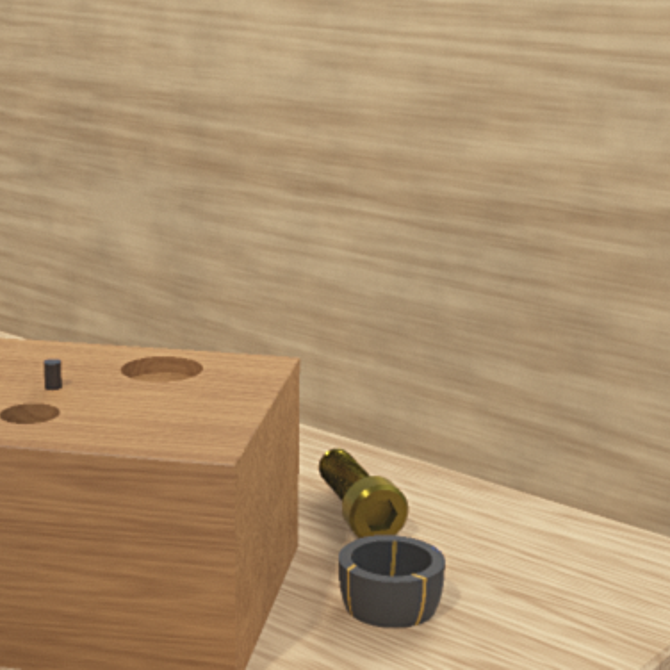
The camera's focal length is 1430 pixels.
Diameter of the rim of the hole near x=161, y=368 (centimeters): 3 centimeters
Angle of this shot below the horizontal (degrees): 17°
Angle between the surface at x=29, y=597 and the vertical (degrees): 0°
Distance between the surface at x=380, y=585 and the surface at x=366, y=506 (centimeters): 7 centimeters
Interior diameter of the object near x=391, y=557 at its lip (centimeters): 3 centimeters
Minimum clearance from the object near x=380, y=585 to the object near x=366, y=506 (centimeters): 3 centimeters
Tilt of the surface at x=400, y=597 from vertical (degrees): 3°
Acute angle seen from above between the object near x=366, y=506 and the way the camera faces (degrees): 19°
